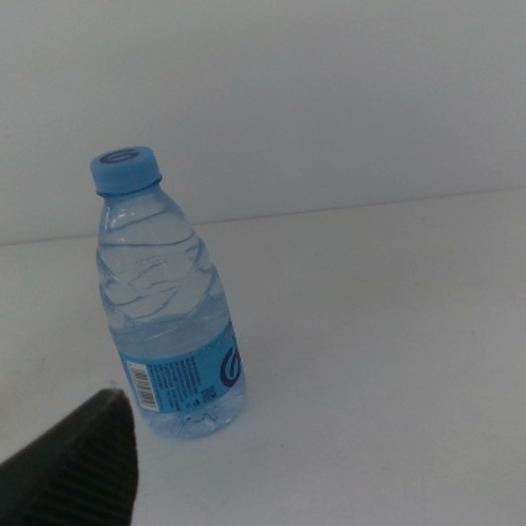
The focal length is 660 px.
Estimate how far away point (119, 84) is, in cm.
59.8
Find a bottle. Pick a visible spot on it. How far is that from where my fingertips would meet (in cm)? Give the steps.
Where the fingertips would meet: at (337, 439), depth ~ 11.9 cm
Bottle: at (162, 297), depth ~ 34.0 cm
Ahead = object depth - fingertip depth = 34.0 - 11.9 = 22.1 cm
Right of the fingertips ~ -7.8 cm
Down from the fingertips ~ -1.4 cm
Total distance = sqrt(ahead**2 + right**2 + down**2) = sqrt(22.1**2 + (-7.8)**2 + (-1.4)**2) = 23.5 cm
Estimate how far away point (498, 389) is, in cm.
39.1
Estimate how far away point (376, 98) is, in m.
0.591
